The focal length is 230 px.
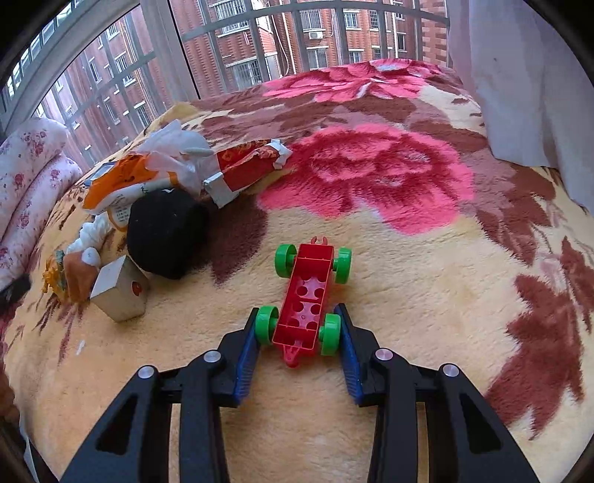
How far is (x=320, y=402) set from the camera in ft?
0.275

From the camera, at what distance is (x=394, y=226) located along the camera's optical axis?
5.80 inches

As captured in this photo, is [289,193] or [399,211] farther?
[289,193]

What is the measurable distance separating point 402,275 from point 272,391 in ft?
0.310

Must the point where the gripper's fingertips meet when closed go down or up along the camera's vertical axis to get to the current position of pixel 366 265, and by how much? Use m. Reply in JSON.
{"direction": "up", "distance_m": 0.032}

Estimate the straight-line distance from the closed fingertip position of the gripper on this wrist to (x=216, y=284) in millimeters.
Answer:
62

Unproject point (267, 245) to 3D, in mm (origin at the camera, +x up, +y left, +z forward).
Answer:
(9, 22, 158)

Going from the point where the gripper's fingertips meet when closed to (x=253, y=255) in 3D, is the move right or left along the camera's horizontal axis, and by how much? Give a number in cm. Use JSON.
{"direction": "left", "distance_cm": 3.2}

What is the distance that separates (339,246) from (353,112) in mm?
236

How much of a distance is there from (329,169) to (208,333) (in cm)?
16.3

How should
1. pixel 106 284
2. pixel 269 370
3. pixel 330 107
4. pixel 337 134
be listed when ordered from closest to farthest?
1. pixel 269 370
2. pixel 106 284
3. pixel 337 134
4. pixel 330 107

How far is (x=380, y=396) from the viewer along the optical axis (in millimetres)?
63

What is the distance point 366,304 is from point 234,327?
7.4cm

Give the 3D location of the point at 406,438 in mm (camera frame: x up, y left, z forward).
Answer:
(-47, -28, 41)

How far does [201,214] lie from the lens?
0.156m

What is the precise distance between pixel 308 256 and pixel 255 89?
18.26 inches

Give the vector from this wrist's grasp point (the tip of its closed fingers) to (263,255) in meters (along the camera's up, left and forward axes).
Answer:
(0.038, 0.025, 0.023)

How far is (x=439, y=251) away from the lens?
129 mm

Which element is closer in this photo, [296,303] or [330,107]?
[296,303]

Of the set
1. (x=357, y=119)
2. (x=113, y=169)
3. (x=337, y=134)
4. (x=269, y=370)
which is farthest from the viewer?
(x=357, y=119)

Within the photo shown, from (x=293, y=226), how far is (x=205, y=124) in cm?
31.8

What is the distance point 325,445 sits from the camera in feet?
0.226

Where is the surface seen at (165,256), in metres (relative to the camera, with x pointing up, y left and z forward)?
(0.001, 0.094, 0.141)

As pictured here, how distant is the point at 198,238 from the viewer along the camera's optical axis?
0.519ft

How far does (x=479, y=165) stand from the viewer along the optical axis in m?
0.174

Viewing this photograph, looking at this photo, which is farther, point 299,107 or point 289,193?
point 299,107

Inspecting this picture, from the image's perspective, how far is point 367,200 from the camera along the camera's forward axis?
16.4 centimetres
